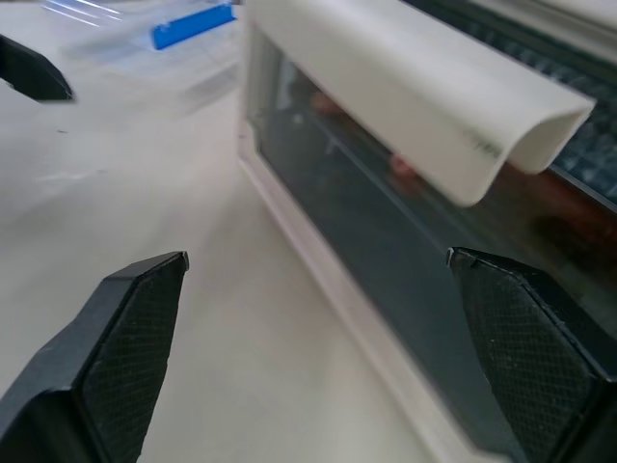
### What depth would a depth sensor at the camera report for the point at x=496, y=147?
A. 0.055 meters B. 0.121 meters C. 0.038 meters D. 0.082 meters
D. 0.082 meters

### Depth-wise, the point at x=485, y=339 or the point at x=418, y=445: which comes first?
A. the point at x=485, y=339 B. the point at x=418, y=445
A. the point at x=485, y=339

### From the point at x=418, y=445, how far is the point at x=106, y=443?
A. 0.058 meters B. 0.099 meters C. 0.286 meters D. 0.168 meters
D. 0.168 meters

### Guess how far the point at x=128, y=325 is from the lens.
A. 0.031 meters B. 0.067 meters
B. 0.067 meters

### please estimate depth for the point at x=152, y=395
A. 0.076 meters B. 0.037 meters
A. 0.076 meters

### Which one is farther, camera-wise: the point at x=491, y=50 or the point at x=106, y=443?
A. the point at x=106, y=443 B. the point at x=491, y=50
B. the point at x=491, y=50

